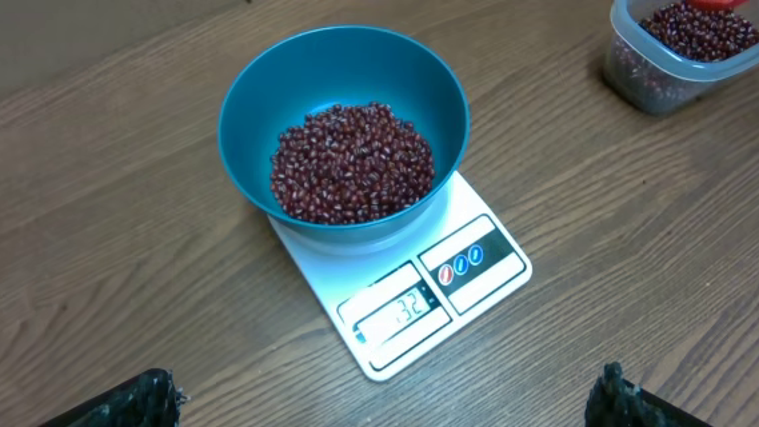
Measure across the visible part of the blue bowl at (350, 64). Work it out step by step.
Actual span ≈ 16.3 cm
Edges: (253, 60), (433, 195)
Span in pixels = sqrt((433 - 253)^2 + (195 - 60)^2) = 225 px
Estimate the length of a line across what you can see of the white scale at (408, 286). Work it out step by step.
Actual span ≈ 15.2 cm
Edges: (322, 304), (483, 202)
Span in pixels = sqrt((483 - 322)^2 + (304 - 202)^2) = 191 px
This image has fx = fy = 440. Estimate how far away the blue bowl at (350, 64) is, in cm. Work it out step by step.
Distance = focal length * actual span / span in pixels = 440 * 16.3 / 225 = 31.9 cm
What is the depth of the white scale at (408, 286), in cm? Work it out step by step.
Distance = focal length * actual span / span in pixels = 440 * 15.2 / 191 = 35.0 cm
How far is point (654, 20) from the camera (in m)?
0.420
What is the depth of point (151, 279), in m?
0.353
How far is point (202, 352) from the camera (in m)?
0.328
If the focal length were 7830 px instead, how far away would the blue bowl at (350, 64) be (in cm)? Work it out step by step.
Distance = focal length * actual span / span in pixels = 7830 * 16.3 / 225 = 567.2 cm
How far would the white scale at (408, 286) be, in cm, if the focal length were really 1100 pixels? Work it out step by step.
Distance = focal length * actual span / span in pixels = 1100 * 15.2 / 191 = 87.5 cm
